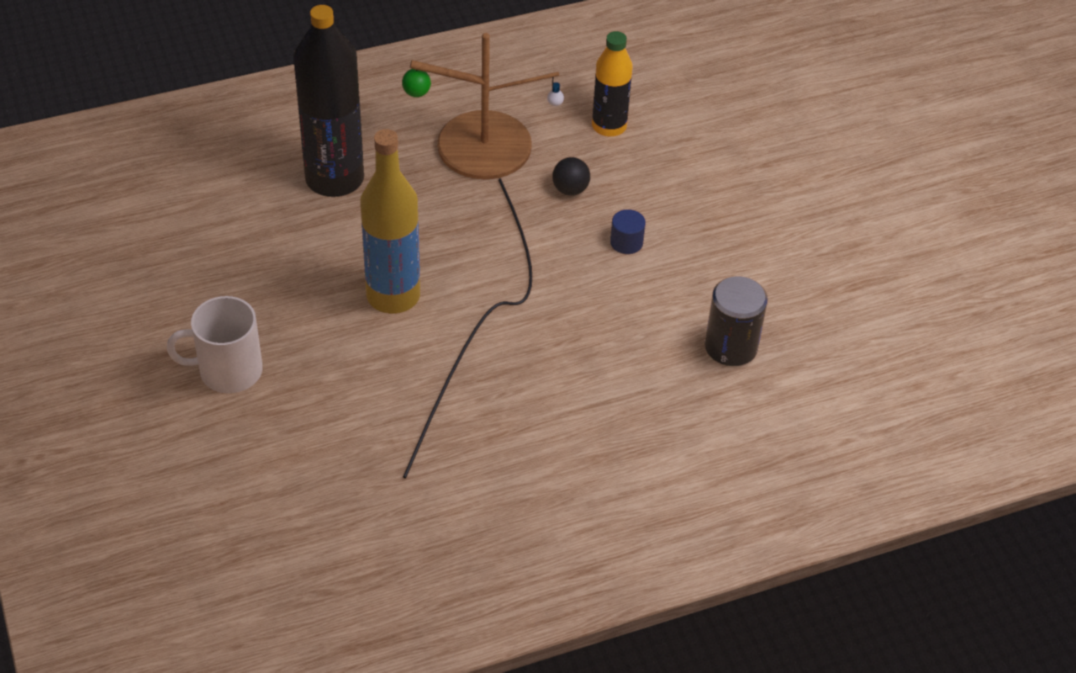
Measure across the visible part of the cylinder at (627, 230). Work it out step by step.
Actual span ~ 6.4 cm
Opposite edges: (625, 253), (629, 209)
Span in pixels = sqrt((629 - 625)**2 + (253 - 209)**2) = 44 px
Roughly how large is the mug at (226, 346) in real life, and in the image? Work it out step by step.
Actual span ~ 12.0 cm
Opposite edges: (192, 315), (259, 377)
Span in pixels = sqrt((259 - 192)**2 + (377 - 315)**2) = 91 px
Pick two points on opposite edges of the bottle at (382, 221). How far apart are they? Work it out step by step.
Actual span ~ 7.4 cm
Opposite edges: (361, 222), (418, 220)
Span in pixels = sqrt((418 - 361)**2 + (222 - 220)**2) = 57 px
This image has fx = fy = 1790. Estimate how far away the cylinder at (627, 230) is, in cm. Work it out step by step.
Depth = focal length * actual span / span in pixels = 1790 * 6.4 / 44 = 260.4 cm
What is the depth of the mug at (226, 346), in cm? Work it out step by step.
Depth = focal length * actual span / span in pixels = 1790 * 12.0 / 91 = 236.0 cm
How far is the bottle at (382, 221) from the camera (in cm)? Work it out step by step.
Depth = focal length * actual span / span in pixels = 1790 * 7.4 / 57 = 232.4 cm
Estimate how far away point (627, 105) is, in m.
2.702
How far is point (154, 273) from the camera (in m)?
2.526
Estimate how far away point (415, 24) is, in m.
4.136
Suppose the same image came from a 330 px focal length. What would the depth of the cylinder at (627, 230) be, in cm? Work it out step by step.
Depth = focal length * actual span / span in pixels = 330 * 6.4 / 44 = 48.0 cm
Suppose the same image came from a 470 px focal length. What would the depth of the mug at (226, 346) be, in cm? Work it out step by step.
Depth = focal length * actual span / span in pixels = 470 * 12.0 / 91 = 62.0 cm
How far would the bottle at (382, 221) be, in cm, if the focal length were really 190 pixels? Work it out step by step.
Depth = focal length * actual span / span in pixels = 190 * 7.4 / 57 = 24.7 cm
